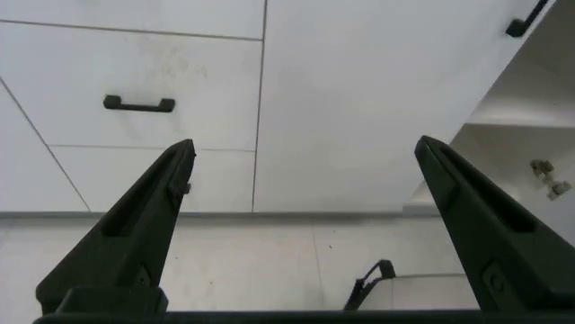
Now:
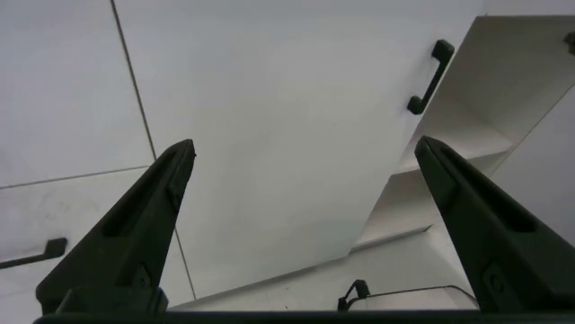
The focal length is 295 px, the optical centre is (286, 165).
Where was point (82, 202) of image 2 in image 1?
[197, 64]
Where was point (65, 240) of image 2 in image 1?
[173, 102]
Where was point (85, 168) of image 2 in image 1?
[209, 28]
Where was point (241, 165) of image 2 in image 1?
[332, 61]
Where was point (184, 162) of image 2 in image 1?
on the gripper
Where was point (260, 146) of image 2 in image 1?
[353, 43]
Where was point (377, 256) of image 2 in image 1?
[429, 226]
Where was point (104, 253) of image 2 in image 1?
on the gripper
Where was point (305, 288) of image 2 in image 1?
[351, 236]
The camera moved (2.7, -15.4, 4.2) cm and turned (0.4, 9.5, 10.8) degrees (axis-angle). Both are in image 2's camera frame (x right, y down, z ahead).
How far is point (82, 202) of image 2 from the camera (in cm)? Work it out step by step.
In image 1: (197, 64)
Lens distortion: small
Corrected for the turn = (197, 64) rotated by (-0.4, -9.5, -10.8) degrees = (122, 84)
Disparity in y = 84 − 202 = -118 px
Pixels from centre = 84 − 165 = -81 px
Depth = (focal length × move down − pixels from centre × move ahead) ÷ disparity = (295 × (-15.4) − (-81) × 4.2) ÷ (-118) = (-4543 − (-340.2)) ÷ (-118) = -4202.8 ÷ (-118) = 35.6 cm
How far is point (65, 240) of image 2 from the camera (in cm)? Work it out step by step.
In image 1: (173, 102)
Lens distortion: small
Corrected for the turn = (173, 102) rotated by (-0.4, -9.5, -10.8) degrees = (102, 128)
Disparity in y = 128 − 240 = -112 px
Pixels from centre = 128 − 165 = -37 px
Depth = (focal length × move down − pixels from centre × move ahead) ÷ disparity = (295 × (-15.4) − (-37) × 4.2) ÷ (-112) = (-4543 − (-155.4)) ÷ (-112) = -4387.6 ÷ (-112) = 39.2 cm
